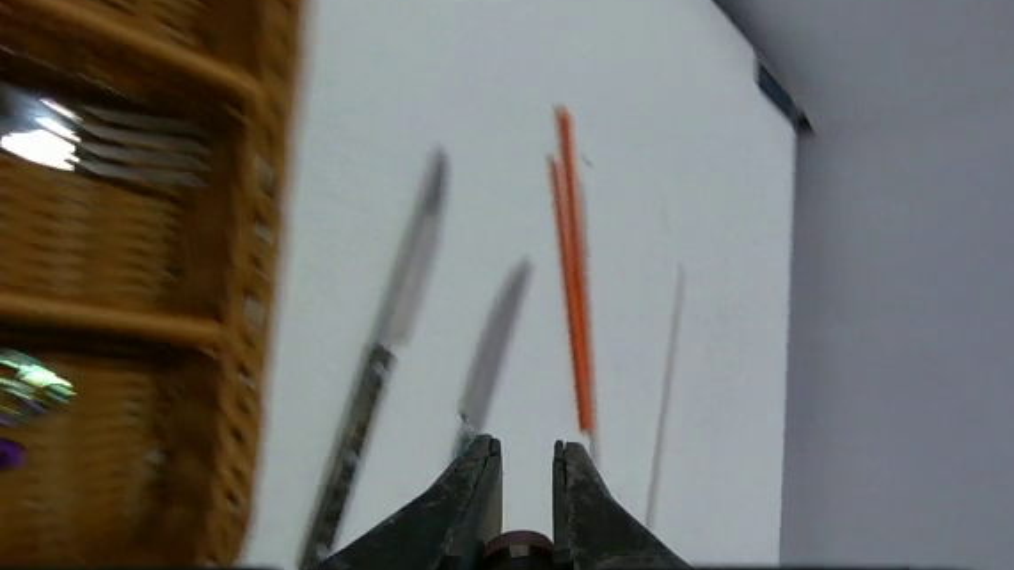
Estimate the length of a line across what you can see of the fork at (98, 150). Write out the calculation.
True span ≈ 2.4 cm
Edges: (93, 174), (107, 108)
Apparent span = √((107 - 93)² + (174 - 108)²) = 67 px
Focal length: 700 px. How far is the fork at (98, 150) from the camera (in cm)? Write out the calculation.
Depth = focal length · true span / apparent span = 700 · 2.4 / 67 = 25.1 cm
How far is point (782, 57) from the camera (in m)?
0.738
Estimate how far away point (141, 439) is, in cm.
26.5
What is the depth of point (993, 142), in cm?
73.3
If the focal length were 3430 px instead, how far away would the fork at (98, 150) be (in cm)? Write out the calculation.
Depth = focal length · true span / apparent span = 3430 · 2.4 / 67 = 122.9 cm
